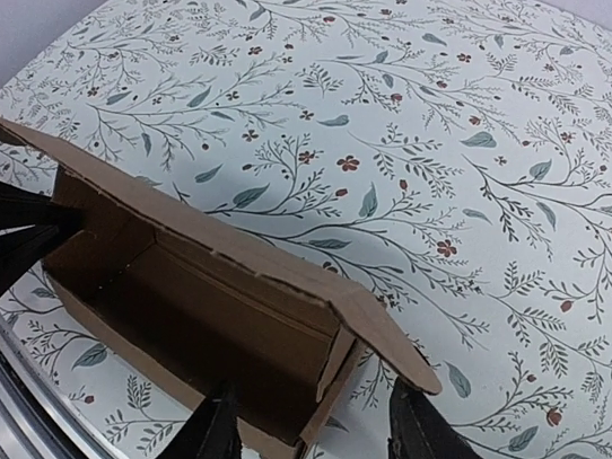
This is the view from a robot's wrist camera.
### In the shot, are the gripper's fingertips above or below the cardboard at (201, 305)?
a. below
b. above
a

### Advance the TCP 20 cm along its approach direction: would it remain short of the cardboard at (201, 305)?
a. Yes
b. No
b

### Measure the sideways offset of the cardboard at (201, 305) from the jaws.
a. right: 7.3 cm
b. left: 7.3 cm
b

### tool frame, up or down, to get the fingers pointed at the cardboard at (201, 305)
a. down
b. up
a

